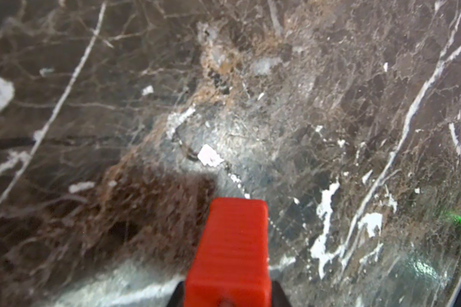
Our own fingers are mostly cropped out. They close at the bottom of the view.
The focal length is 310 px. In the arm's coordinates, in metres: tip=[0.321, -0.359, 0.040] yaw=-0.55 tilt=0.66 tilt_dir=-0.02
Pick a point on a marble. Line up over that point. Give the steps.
Marble: at (271, 21)
Going straight down, the gripper lands at: (180, 254)
Offset right in the image ≈ 0.042 m
Offset up in the image ≈ 0.083 m
Image right, in the arm's axes = (cos(yaw), sin(yaw)) = (cos(-0.55), sin(-0.55)) = (0.853, -0.523)
Image up, in the arm's axes = (-sin(yaw), cos(yaw)) = (0.523, 0.853)
Move = offset right × image right + offset up × image up = 0.042 × (0.853, -0.523) + 0.083 × (0.523, 0.853) = (0.079, 0.049) m
Target = tip + move = (0.321, -0.359) + (0.079, 0.049) = (0.400, -0.310) m
Distance to move = √(0.079² + 0.049²) = 0.093 m
Already lined up (within 0.02 m)? 0.093 ≥ 0.02, so no
